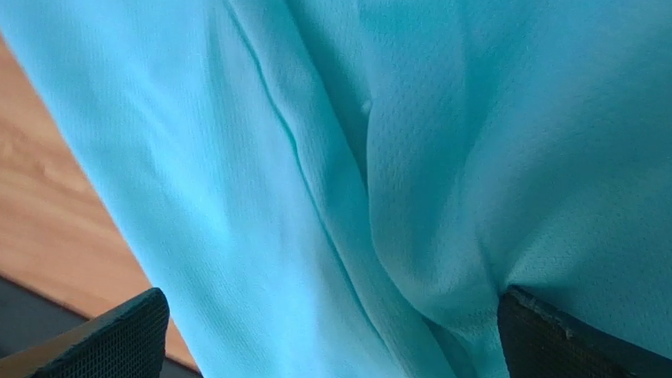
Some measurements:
what depth is pixel (327, 26) at
Roughly is fine. Don't use digits. -> Fourteen centimetres
How much distance separates the camera from the shirt seen at (572, 112)? Roughly is fine. Don't use digits. -> Twelve centimetres
distance the shirt seen at (572, 112) and pixel (353, 81)
Roughly is fine. Don't use digits. -> Five centimetres
